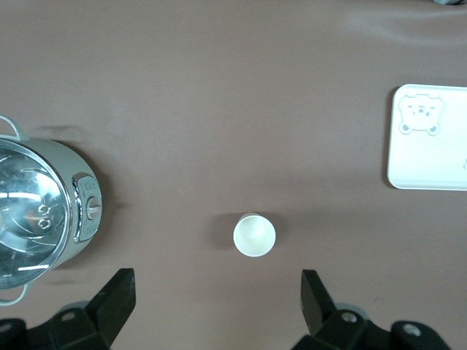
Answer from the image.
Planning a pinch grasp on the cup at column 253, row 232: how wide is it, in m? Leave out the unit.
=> 0.076
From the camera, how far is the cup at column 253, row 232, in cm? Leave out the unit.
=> 53.7
